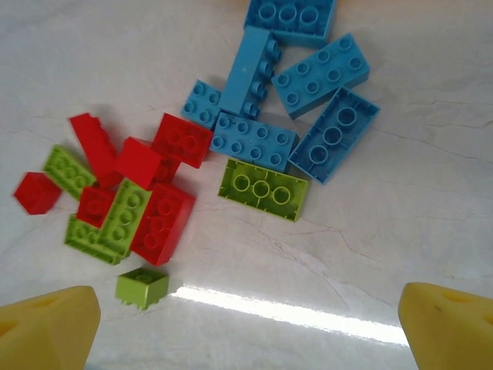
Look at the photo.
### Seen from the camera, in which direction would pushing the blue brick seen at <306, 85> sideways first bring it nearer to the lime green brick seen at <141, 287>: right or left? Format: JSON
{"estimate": "left"}

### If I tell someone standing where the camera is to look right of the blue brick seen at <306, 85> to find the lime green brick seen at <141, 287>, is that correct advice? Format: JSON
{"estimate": "no"}

